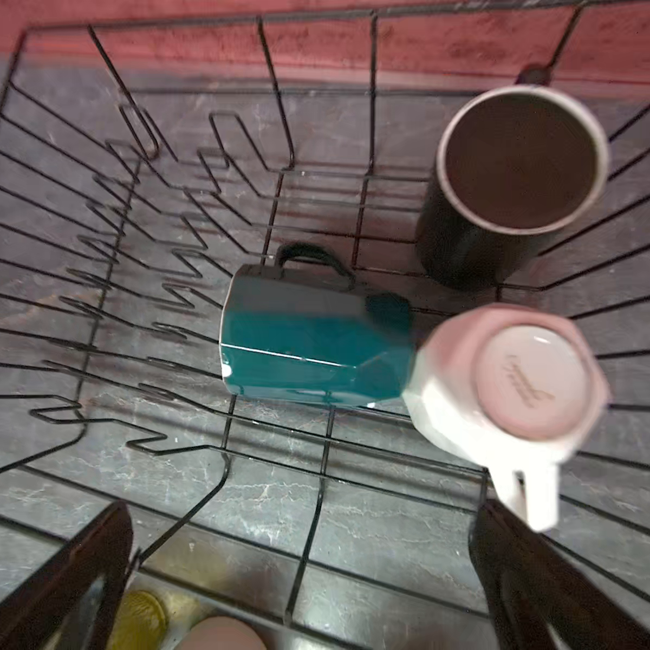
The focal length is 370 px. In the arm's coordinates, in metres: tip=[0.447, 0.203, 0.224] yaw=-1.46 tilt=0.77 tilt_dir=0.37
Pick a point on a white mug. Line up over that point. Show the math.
White mug: at (507, 394)
Where the gripper would land: (356, 456)
Error right in the picture: about 0.075 m
Error up in the picture: about 0.034 m
Picture right, in the arm's axes = (cos(yaw), sin(yaw)) = (cos(-1.46), sin(-1.46)) = (0.111, -0.994)
Picture up, in the arm's axes = (-sin(yaw), cos(yaw)) = (0.994, 0.111)
Move = error right * picture right + error up * picture up = 0.075 * (0.111, -0.994) + 0.034 * (0.994, 0.111) = (0.042, -0.071) m
Goal = tip + move = (0.447, 0.203) + (0.042, -0.071) = (0.489, 0.132) m
Length of the move = sqrt(0.042^2 + (-0.071)^2) = 0.082 m
Lined up before the move (within 0.02 m)? 0.082 >= 0.02, so no
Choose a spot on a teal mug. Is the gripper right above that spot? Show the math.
Teal mug: at (316, 339)
Where the gripper would land: (356, 456)
Error right in the picture: about -0.011 m
Error up in the picture: about 0.066 m
Picture right, in the arm's axes = (cos(yaw), sin(yaw)) = (cos(-1.46), sin(-1.46)) = (0.111, -0.994)
Picture up, in the arm's axes = (-sin(yaw), cos(yaw)) = (0.994, 0.111)
Move = error right * picture right + error up * picture up = -0.011 * (0.111, -0.994) + 0.066 * (0.994, 0.111) = (0.064, 0.018) m
Goal = tip + move = (0.447, 0.203) + (0.064, 0.018) = (0.511, 0.221) m
Length of the move = sqrt(0.064^2 + 0.018^2) = 0.066 m
Lined up (within 0.02 m)? 0.066 >= 0.02, so no
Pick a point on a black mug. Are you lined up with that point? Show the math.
Black mug: at (522, 150)
Where the gripper would land: (356, 456)
Error right in the picture: about 0.103 m
Error up in the picture: about 0.151 m
Picture right, in the arm's axes = (cos(yaw), sin(yaw)) = (cos(-1.46), sin(-1.46)) = (0.111, -0.994)
Picture up, in the arm's axes = (-sin(yaw), cos(yaw)) = (0.994, 0.111)
Move = error right * picture right + error up * picture up = 0.103 * (0.111, -0.994) + 0.151 * (0.994, 0.111) = (0.162, -0.086) m
Goal = tip + move = (0.447, 0.203) + (0.162, -0.086) = (0.609, 0.117) m
Length of the move = sqrt(0.162^2 + (-0.086)^2) = 0.183 m
Lined up (within 0.02 m)? 0.183 >= 0.02, so no
